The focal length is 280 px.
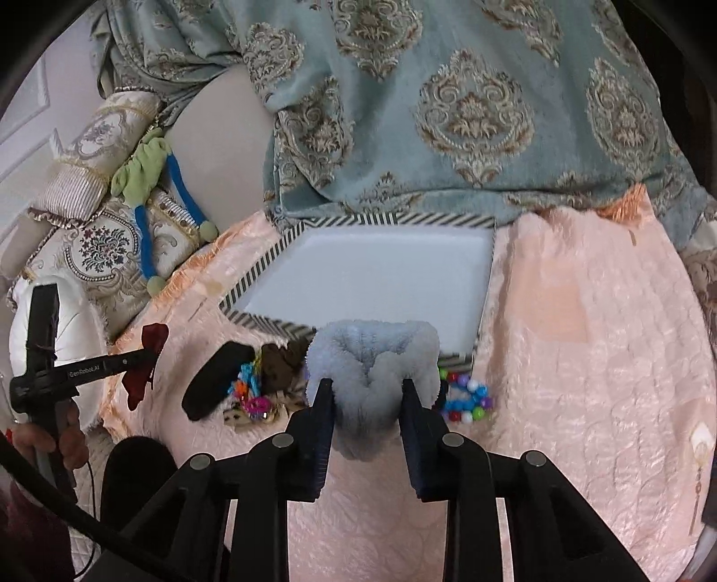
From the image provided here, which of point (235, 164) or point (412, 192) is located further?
point (235, 164)

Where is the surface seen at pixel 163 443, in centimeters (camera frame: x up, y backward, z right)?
(-16.2, -26.0, -25.4)

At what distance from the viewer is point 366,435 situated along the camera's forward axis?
0.352 feet

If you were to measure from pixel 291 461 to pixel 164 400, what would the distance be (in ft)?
1.145

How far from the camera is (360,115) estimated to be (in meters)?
0.406

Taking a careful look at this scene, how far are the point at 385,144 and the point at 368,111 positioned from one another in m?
0.076

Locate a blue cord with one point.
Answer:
(144,215)

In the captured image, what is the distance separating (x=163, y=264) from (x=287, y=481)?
861 millimetres

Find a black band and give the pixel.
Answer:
(211, 385)

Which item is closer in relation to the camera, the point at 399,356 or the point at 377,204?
the point at 399,356

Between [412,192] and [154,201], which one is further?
[154,201]

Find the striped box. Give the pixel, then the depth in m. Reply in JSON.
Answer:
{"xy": [251, 287], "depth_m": 0.394}

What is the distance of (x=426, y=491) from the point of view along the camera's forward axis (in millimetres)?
64

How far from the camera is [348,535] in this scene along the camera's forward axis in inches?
5.95

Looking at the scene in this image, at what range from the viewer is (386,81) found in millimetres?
366

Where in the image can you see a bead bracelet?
(466, 399)

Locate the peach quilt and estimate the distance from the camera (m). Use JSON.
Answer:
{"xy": [583, 358], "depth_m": 0.185}

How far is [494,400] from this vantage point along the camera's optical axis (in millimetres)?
182

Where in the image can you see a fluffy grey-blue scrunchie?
[372,354]

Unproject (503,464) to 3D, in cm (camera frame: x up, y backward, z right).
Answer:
(-4.4, -6.8, 4.3)

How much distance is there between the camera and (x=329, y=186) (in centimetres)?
52.6

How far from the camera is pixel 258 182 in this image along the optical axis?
0.649 meters

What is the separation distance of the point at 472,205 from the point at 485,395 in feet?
1.105
